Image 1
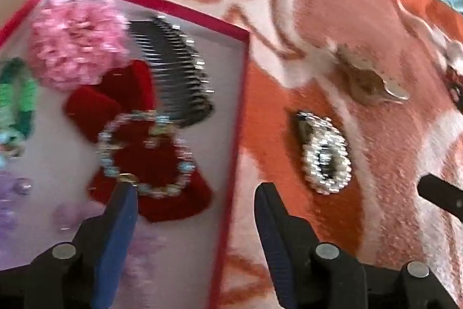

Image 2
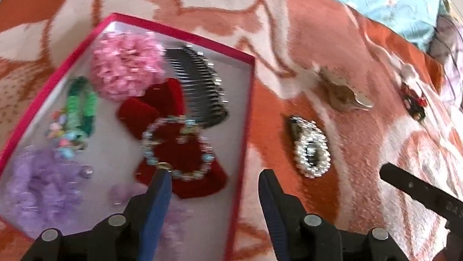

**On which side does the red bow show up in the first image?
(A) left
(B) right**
A

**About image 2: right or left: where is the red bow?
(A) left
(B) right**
A

